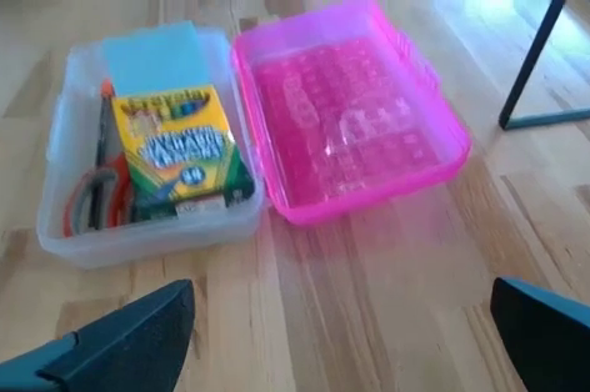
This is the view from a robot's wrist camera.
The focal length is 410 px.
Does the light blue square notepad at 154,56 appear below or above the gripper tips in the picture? Above.
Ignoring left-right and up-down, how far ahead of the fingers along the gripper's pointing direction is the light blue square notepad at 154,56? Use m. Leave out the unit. 0.241
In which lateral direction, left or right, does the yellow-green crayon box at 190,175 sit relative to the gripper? left
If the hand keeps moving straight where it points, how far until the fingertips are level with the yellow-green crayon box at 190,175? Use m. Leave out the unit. 0.150
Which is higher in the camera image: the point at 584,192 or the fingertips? The point at 584,192.
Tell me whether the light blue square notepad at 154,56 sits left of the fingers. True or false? True.
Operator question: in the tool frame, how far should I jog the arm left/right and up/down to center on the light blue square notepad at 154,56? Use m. left: 0.130, then up: 0.069
